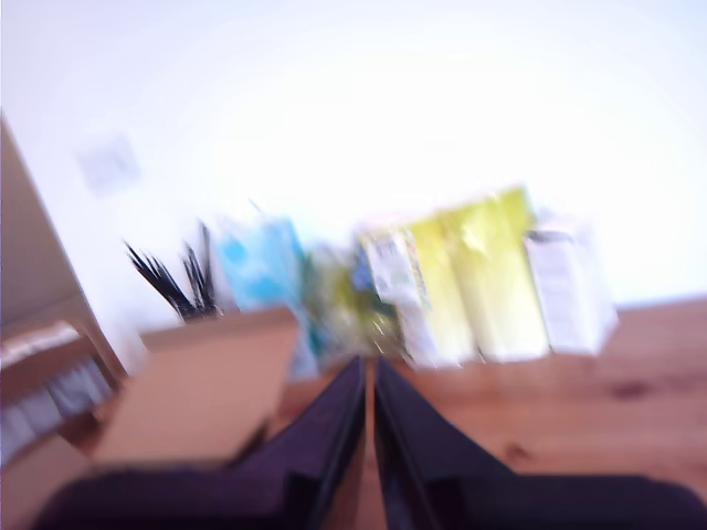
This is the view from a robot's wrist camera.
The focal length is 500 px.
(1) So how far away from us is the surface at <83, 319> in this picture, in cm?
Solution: 102.9 centimeters.
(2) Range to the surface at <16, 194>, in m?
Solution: 0.961 meters.
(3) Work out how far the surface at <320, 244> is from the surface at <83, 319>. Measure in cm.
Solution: 55.8 centimeters.
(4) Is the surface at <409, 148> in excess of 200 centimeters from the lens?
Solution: No.
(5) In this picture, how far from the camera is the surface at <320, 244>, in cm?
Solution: 83.0 centimeters.
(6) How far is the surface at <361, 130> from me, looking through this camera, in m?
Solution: 0.752 meters.
